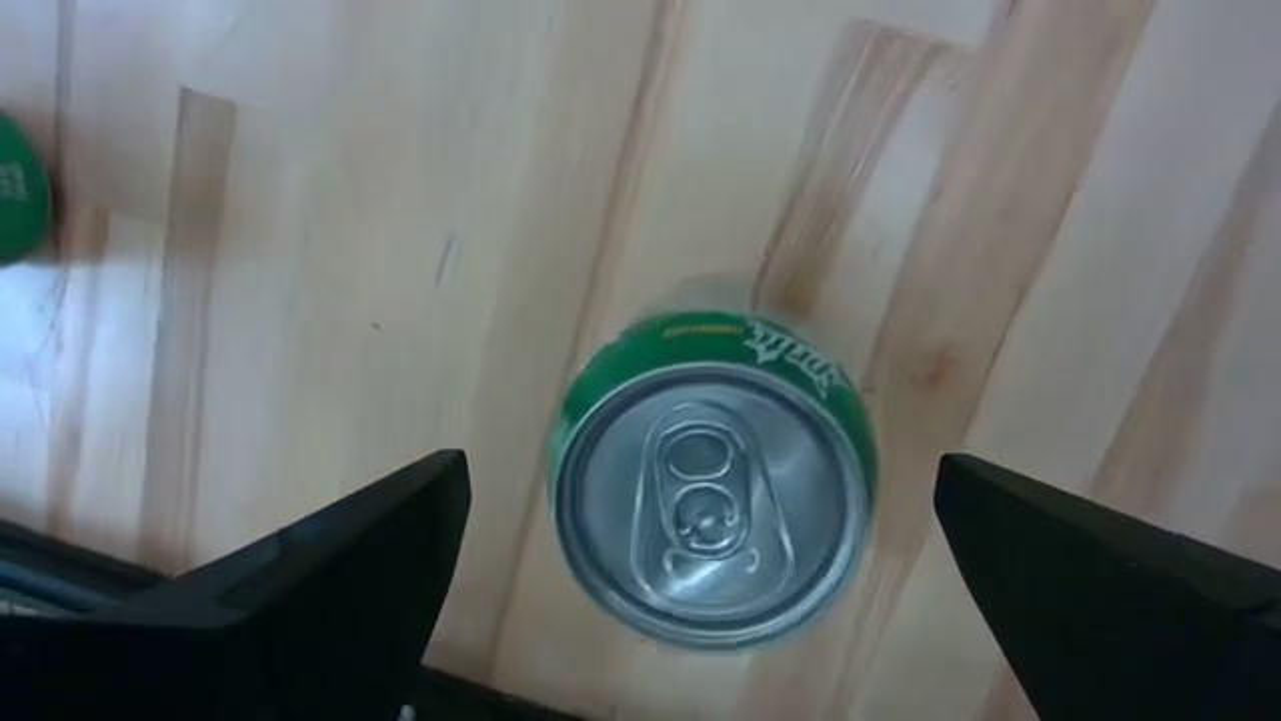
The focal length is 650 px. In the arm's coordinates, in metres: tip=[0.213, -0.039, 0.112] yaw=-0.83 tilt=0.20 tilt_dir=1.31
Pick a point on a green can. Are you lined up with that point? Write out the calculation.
Green can: pixel (713, 471)
Where the gripper would land: (706, 479)
Gap right in the image: about 0.001 m
Gap up in the image: about 0.001 m
Image right, in the arm's axes = (cos(yaw), sin(yaw)) = (cos(-0.83), sin(-0.83)) = (0.675, -0.738)
Image up, in the arm's axes = (-sin(yaw), cos(yaw)) = (0.738, 0.675)
Move = gap right * image right + gap up * image up = 0.001 * (0.675, -0.738) + 0.001 * (0.738, 0.675) = (0.001, 0.000) m
Goal = tip + move = (0.213, -0.039) + (0.001, 0.000) = (0.214, -0.039) m
Distance to move = sqrt(0.001^2 + 0.000^2) = 0.001 m
Lined up (within 0.02 m)? 0.001 < 0.02, so yes
